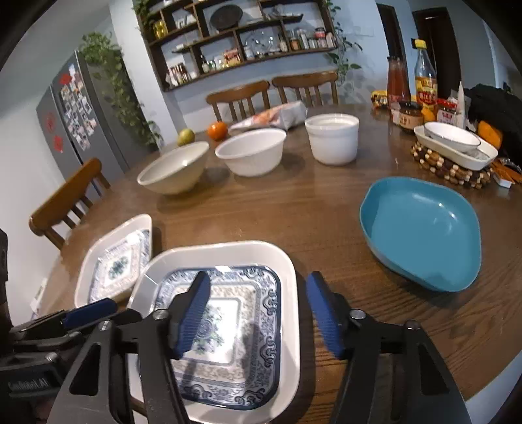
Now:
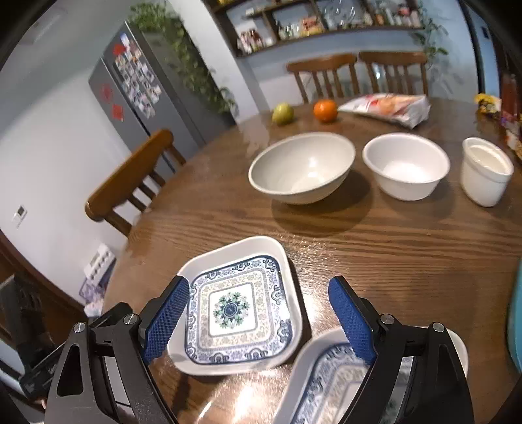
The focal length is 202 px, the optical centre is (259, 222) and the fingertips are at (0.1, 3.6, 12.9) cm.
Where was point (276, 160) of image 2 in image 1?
[163, 165]
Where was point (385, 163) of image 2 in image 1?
[236, 152]
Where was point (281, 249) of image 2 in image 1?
[151, 220]
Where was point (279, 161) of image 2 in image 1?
[164, 166]
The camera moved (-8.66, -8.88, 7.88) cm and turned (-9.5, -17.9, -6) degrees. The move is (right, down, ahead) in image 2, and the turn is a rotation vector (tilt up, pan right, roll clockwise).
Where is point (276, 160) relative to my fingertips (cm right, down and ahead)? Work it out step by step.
Match in image 1: (163, 165)
Lens distortion: too large to triangulate
Estimated depth ≈ 29.4 cm
Right of the camera ≈ 2.6 cm
Down from the camera ≈ -9.5 cm
Offset = (right, down, depth) − fingertips = (2.6, -9.5, 29.4) − (0.1, 3.6, 12.9) = (2.5, -13.1, 16.5) cm
Would the fingertips close on that exact spot? no
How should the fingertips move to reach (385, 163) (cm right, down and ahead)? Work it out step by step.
Match in image 1: (236, 152)
Lens distortion: too large to triangulate
Estimated depth ≈ 23.3 cm
Right of the camera ≈ 17.6 cm
Down from the camera ≈ -8.3 cm
Offset = (right, down, depth) − fingertips = (17.6, -8.3, 23.3) − (0.1, 3.6, 12.9) = (17.5, -11.9, 10.4) cm
Would the fingertips close on that exact spot? no
